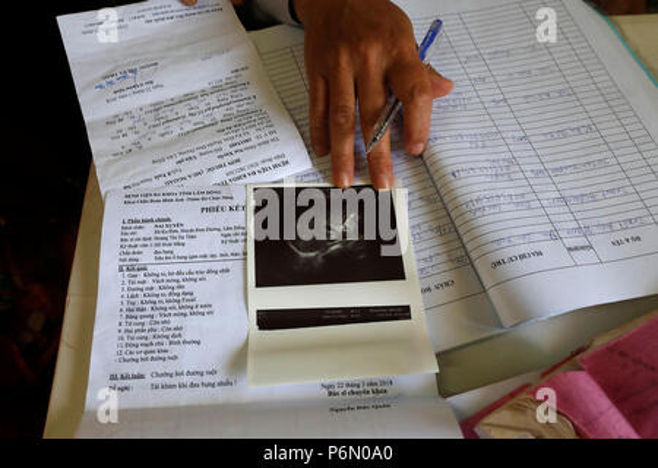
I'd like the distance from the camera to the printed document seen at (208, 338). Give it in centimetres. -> 33.8 cm.
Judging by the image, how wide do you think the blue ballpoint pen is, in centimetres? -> 0.9 cm.
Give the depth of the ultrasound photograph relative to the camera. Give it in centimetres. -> 36.4 cm.
